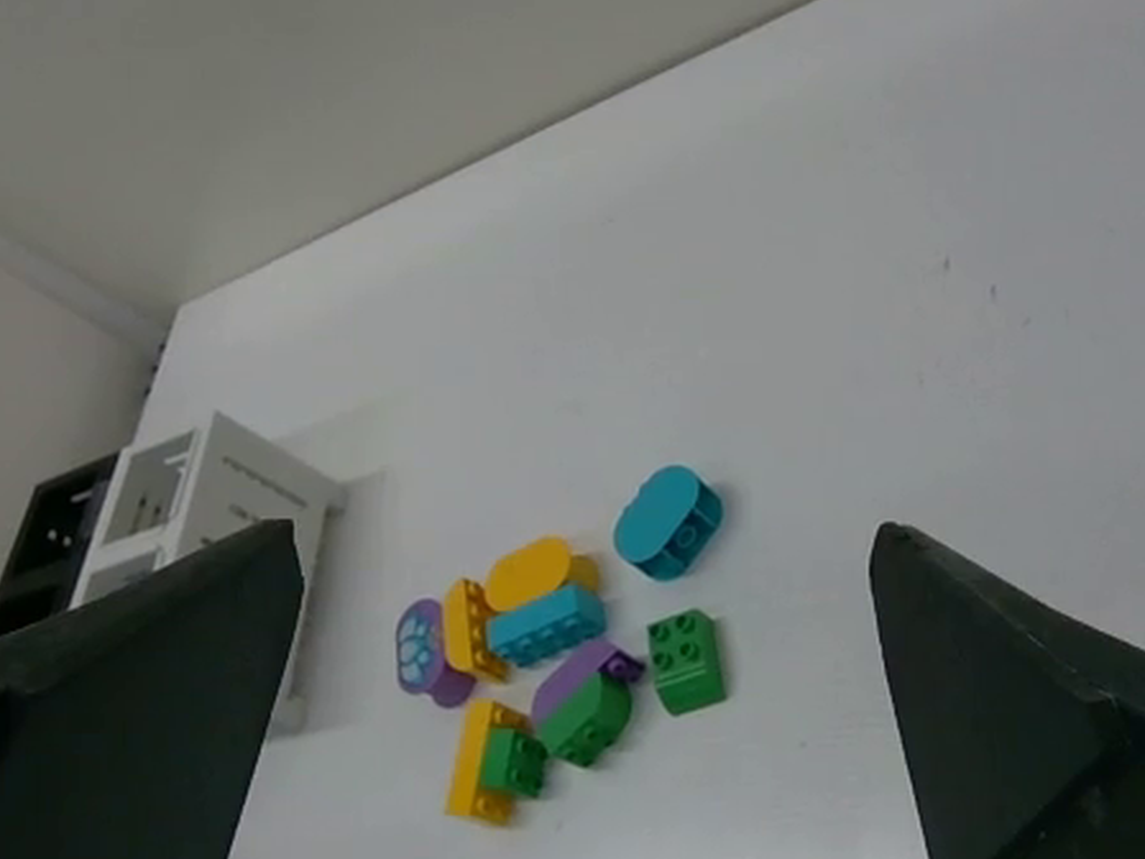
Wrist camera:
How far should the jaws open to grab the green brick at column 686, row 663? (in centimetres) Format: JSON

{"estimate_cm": 3.5}

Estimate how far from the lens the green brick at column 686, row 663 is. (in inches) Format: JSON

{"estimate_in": 20.7}

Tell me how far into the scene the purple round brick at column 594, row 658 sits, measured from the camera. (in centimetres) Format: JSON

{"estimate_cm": 54.3}

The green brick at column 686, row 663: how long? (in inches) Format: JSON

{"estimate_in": 2.0}

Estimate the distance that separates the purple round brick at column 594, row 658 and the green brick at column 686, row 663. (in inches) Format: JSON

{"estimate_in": 2.0}

